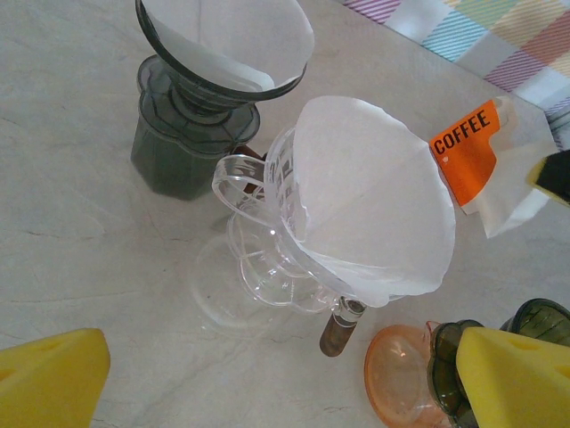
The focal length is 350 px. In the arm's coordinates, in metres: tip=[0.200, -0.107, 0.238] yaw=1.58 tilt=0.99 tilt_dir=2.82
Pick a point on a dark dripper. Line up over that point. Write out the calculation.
Dark dripper: pixel (178, 152)
Going straight down, the gripper lands at: (153, 372)
Offset right in the picture ≈ -0.018 m, after correcting for the viewing angle (in raw pixels, the point is right of the landing spot)
Offset up in the picture ≈ 0.146 m
Picture right, in the arm's axes = (cos(yaw), sin(yaw)) = (cos(1.58), sin(1.58)) = (-0.009, 1.000)
Picture up, in the arm's axes = (-sin(yaw), cos(yaw)) = (-1.000, -0.009)
Move = offset right × picture right + offset up × picture up = -0.018 × (-0.009, 1.000) + 0.146 × (-1.000, -0.009) = (-0.146, -0.019) m
Goal = tip + move = (0.200, -0.107) + (-0.146, -0.019) = (0.054, -0.126) m
Length of the move = √((-0.146)² + (-0.019)²) = 0.147 m
Lined up already (within 0.02 m)? 0.147 ≥ 0.02, so no
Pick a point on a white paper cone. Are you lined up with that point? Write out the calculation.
White paper cone: pixel (374, 196)
Going straight down, the gripper lands at: (153, 372)
Offset right in the picture ≈ 0.075 m
Offset up in the picture ≈ 0.082 m
Picture right, in the arm's axes = (cos(yaw), sin(yaw)) = (cos(1.58), sin(1.58)) = (-0.009, 1.000)
Picture up, in the arm's axes = (-sin(yaw), cos(yaw)) = (-1.000, -0.009)
Move = offset right × picture right + offset up × picture up = 0.075 × (-0.009, 1.000) + 0.082 × (-1.000, -0.009) = (-0.083, 0.074) m
Goal = tip + move = (0.200, -0.107) + (-0.083, 0.074) = (0.117, -0.033) m
Length of the move = √((-0.083)² + 0.074²) = 0.111 m
Lined up (within 0.02 m)? 0.111 ≥ 0.02, so no
